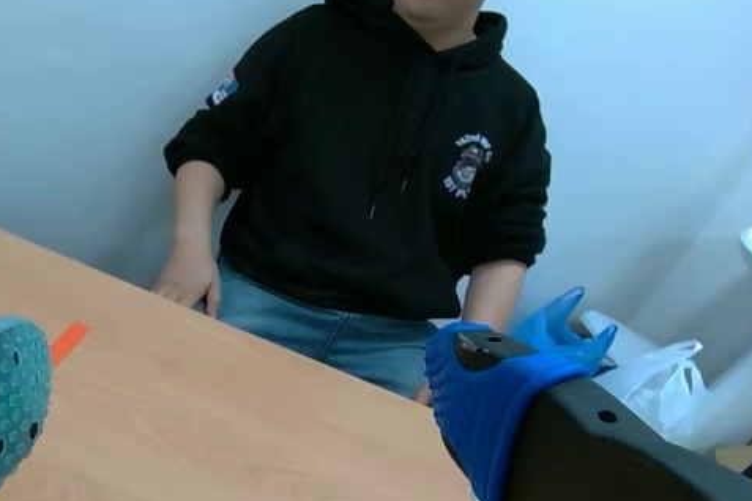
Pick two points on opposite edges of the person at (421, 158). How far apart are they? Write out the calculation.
Physical span ≈ 51.7 cm
Endpoints: (228, 78), (544, 209)
Apparent span = √((544 − 228)² + (209 − 78)²) = 342 px
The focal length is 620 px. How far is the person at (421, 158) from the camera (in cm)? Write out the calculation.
Distance from the camera = focal length × physical span ÷ apparent span = 620 × 51.7 ÷ 342 = 93.7 cm
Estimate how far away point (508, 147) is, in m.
0.894
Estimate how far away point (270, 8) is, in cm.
97.1
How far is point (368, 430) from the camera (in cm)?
63.6
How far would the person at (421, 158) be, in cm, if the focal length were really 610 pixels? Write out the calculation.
Distance from the camera = focal length × physical span ÷ apparent span = 610 × 51.7 ÷ 342 = 92.2 cm
